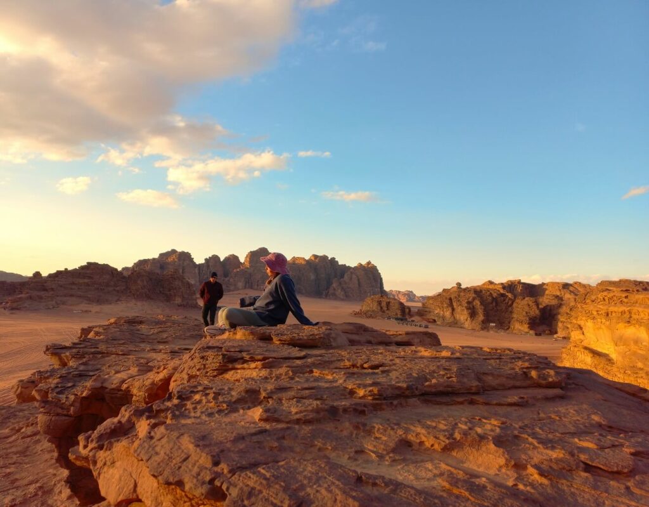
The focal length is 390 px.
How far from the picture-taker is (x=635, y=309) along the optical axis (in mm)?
10414

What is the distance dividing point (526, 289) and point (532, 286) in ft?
4.82

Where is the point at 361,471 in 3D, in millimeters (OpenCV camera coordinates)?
(236, 1385, 2488)

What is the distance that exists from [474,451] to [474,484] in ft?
1.66

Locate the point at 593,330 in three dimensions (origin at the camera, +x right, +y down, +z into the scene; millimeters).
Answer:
(8138, 2320, 11844)

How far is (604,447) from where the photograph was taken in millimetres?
2945

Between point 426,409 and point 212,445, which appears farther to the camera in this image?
point 426,409

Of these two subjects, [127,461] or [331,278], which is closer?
[127,461]

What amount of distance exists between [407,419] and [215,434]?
1.52 meters

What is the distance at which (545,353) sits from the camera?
56.1 feet

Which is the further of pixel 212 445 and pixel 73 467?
pixel 73 467

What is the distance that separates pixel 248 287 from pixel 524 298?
34.4 m

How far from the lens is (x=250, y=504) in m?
2.19

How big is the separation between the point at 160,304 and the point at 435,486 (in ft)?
90.2

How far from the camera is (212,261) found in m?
52.7

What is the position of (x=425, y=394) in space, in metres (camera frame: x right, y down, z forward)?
(0.95, 1.32, 3.67)

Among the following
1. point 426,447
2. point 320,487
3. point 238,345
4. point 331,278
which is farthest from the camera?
point 331,278

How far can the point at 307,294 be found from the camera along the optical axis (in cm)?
5709

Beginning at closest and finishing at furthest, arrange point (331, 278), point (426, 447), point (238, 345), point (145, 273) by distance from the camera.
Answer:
point (426, 447) → point (238, 345) → point (145, 273) → point (331, 278)

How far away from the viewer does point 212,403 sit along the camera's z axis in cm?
337

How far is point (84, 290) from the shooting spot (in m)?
26.5

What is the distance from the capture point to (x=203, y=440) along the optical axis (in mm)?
2736

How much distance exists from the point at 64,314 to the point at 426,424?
2597cm
